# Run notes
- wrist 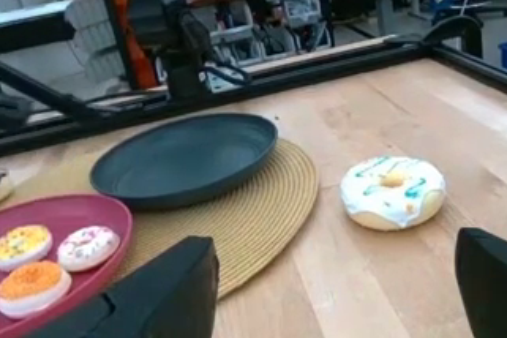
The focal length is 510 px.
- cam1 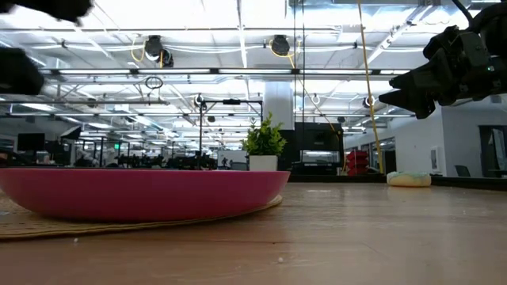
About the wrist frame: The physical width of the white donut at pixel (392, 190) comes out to 8.0 centimeters.
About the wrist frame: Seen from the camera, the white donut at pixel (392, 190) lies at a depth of 38.9 centimeters.
